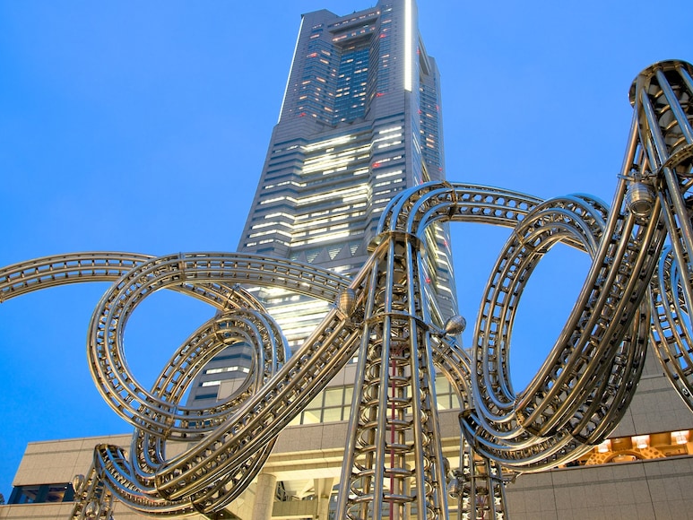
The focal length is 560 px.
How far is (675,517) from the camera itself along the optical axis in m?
21.0

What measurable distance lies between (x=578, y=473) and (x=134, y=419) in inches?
700

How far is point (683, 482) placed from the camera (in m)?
21.5

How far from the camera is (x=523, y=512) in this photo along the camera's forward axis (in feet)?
76.2

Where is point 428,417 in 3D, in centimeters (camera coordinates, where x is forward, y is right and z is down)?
(1066, 156, 300)

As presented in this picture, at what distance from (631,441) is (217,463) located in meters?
17.6

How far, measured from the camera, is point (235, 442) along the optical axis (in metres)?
15.8

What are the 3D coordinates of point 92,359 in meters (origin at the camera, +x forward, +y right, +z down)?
(17.15, -7.62, 2.98)

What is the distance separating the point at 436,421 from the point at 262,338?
9.74 m

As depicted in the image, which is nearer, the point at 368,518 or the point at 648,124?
the point at 648,124

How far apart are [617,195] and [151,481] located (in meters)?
15.2

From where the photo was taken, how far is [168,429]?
17.2m

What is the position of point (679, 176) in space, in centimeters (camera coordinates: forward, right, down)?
(716, 432, -109)

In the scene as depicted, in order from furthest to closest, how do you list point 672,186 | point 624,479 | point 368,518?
point 624,479 > point 368,518 > point 672,186

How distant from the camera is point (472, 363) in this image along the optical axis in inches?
573

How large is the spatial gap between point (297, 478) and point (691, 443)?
18704 mm

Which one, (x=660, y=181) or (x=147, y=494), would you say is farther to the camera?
(x=147, y=494)

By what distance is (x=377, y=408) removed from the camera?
1072 centimetres

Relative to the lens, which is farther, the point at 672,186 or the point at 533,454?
the point at 533,454

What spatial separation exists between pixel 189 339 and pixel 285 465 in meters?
11.9

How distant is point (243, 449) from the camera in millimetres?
15822

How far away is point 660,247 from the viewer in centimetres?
893

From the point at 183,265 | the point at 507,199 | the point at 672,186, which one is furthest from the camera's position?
the point at 183,265
